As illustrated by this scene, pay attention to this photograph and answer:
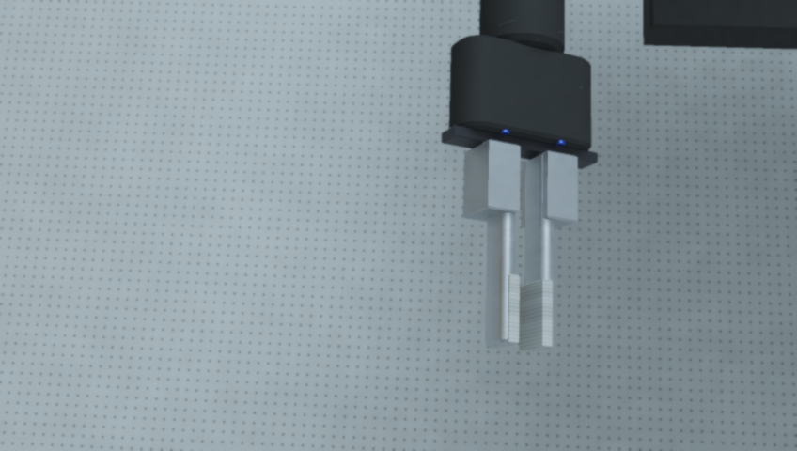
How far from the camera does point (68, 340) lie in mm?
1331

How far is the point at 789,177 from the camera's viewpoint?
4.418ft

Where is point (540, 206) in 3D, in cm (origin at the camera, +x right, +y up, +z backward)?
(7.4, 1.0, -62.2)

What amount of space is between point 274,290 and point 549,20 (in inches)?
29.95

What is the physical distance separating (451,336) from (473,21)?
376mm

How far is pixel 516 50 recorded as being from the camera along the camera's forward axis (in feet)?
2.053

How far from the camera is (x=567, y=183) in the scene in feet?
2.052

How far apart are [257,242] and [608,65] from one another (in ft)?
1.486

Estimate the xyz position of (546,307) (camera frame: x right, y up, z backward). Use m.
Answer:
(0.075, -0.042, -0.606)

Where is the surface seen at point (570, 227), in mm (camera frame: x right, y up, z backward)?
(192, -3, -1342)

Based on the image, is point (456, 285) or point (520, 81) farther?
point (456, 285)

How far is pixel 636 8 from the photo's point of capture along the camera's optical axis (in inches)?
55.39

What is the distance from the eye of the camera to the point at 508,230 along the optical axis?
1.992 feet

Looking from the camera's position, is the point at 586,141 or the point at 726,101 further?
the point at 726,101

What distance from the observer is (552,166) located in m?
0.624

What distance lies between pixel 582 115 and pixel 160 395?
31.59 inches

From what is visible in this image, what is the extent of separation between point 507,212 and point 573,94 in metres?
0.078

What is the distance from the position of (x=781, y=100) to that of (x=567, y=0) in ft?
0.891

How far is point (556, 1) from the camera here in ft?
2.089

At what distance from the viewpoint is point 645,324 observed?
1310 mm
